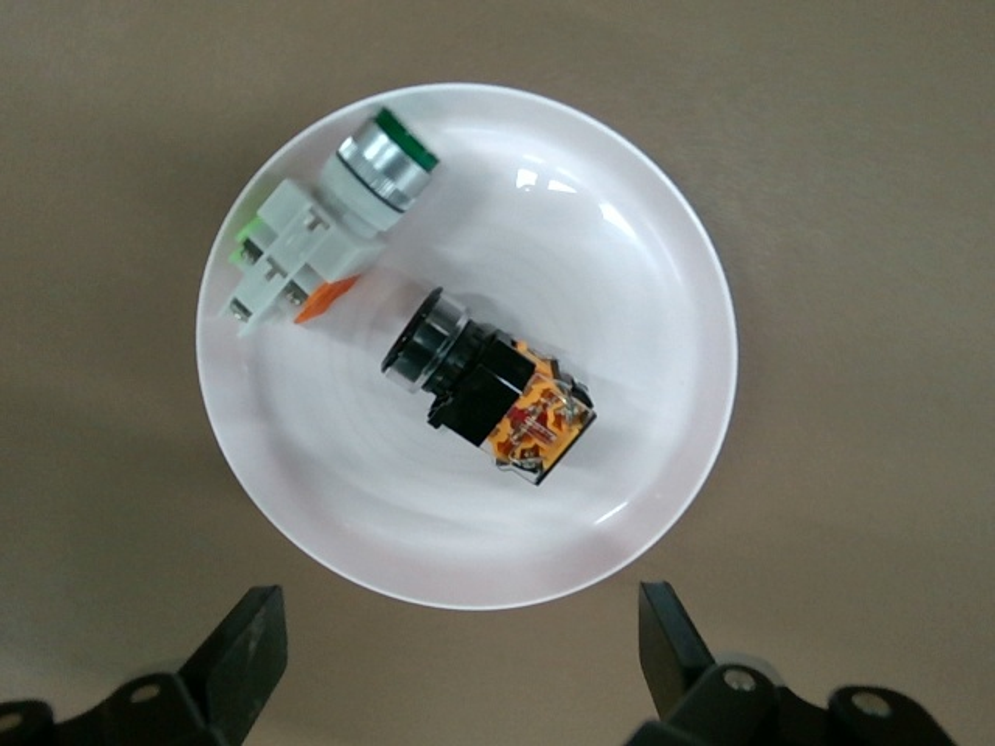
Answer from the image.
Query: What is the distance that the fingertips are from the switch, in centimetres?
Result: Something like 11.5 cm.
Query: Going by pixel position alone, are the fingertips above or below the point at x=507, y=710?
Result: In the camera image, the fingertips are above the point at x=507, y=710.
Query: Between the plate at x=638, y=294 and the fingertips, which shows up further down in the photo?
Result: The fingertips are further down in the photo.
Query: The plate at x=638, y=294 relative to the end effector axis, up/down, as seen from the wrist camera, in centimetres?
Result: Around 8.2 cm up, I think.
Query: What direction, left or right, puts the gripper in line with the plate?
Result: Right for the plate.
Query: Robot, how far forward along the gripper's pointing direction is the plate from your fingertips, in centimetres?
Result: The plate: 5.2 cm.
